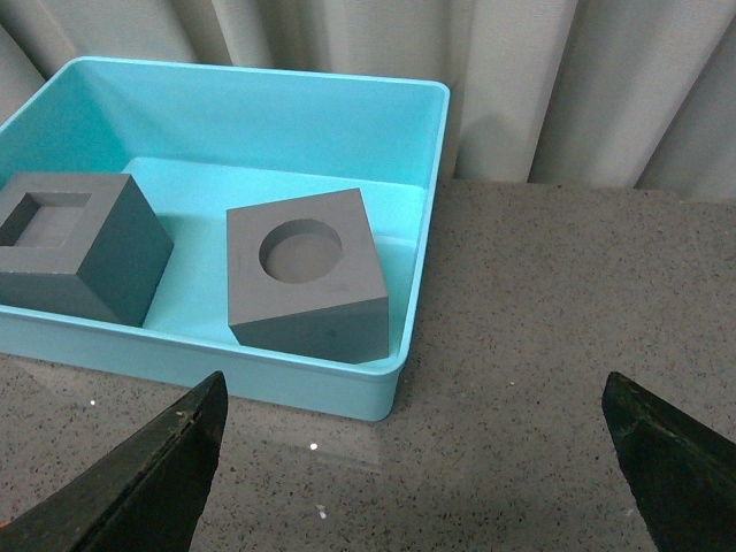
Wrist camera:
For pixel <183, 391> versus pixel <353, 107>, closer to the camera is pixel <183, 391>.
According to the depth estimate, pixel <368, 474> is 28 centimeters from the camera.
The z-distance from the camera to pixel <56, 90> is 37 centimeters.
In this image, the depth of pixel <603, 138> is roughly 40 centimeters.
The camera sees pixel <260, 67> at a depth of 37 centimeters.
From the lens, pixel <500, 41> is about 33 centimeters away.
